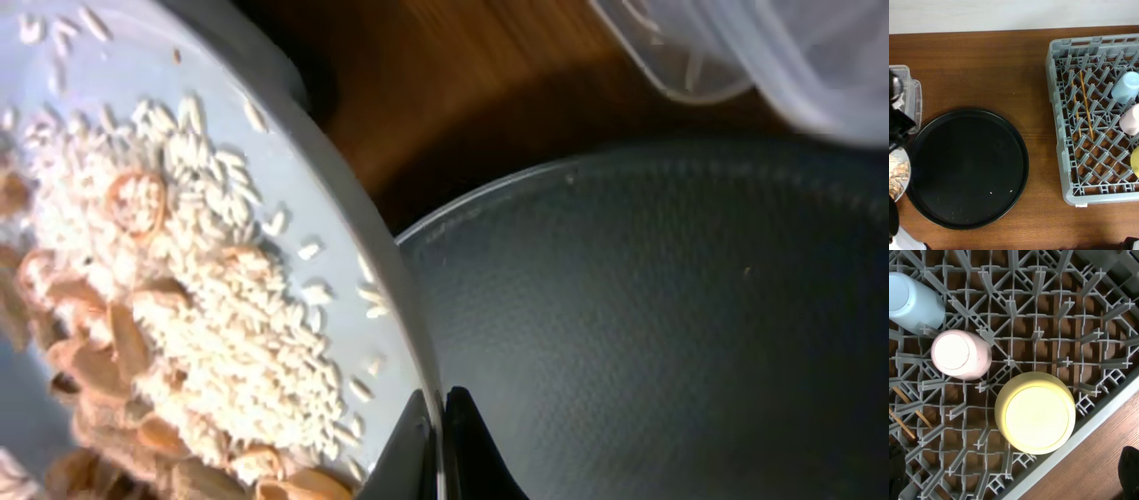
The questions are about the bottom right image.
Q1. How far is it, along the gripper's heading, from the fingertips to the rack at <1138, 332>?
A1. I'd say 296mm.

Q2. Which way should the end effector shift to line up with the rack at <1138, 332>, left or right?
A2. I'd say right.

